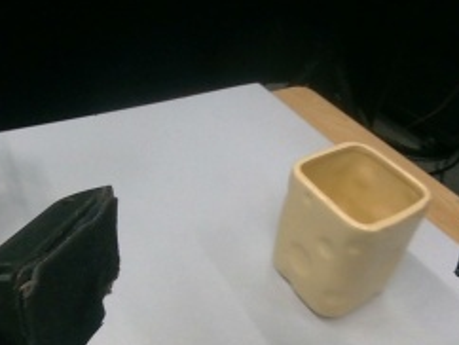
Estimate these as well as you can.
From the image, the width of the cream square cup located at x=355, y=201 is estimated at 9.8cm.
Along the camera's viewing axis, the cream square cup located at x=355, y=201 is 35.0cm out.
